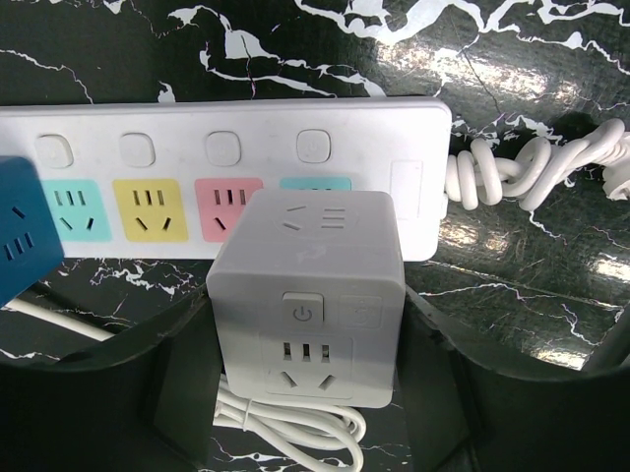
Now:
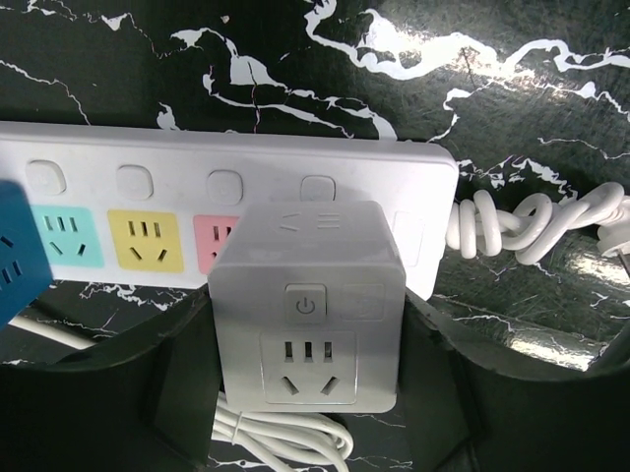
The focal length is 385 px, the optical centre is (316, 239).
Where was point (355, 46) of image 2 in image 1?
[342, 13]
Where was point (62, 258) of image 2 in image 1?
[72, 233]
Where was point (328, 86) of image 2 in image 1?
[318, 54]
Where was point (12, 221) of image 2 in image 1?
[23, 196]
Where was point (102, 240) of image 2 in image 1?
[109, 212]
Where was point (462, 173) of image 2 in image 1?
[455, 133]
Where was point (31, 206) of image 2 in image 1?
[42, 182]
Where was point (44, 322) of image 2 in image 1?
[57, 311]
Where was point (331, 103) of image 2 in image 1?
[322, 71]
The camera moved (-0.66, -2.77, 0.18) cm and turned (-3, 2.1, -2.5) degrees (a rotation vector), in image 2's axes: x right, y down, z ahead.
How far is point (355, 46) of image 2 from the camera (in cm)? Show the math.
Match in image 1: (342, 13)
Lens distortion: small
Corrected for the turn = (342, 13) rotated by (3, -2.1, 2.5) degrees = (339, -13)
Disparity in y = -13 - 46 = -59 px
Pixels from centre = -13 - 239 = -252 px
Depth = (focal length · move down - pixels from centre · move ahead) / disparity = (385 · (-2.77) - (-252) · 0.18) / (-59) = (-1066.45 - (-45.36)) / (-59) = -1021.09 / (-59) = 17.3 cm
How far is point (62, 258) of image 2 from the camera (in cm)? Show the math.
Match in image 1: (72, 233)
Lens distortion: small
Corrected for the turn = (72, 233) rotated by (3, -2.1, 2.5) degrees = (52, 201)
Disparity in y = 201 - 258 = -57 px
Pixels from centre = 201 - 239 = -38 px
Depth = (focal length · move down - pixels from centre · move ahead) / disparity = (385 · (-2.77) - (-38) · 0.18) / (-57) = (-1066.45 - (-6.84)) / (-57) = -1059.61 / (-57) = 18.6 cm
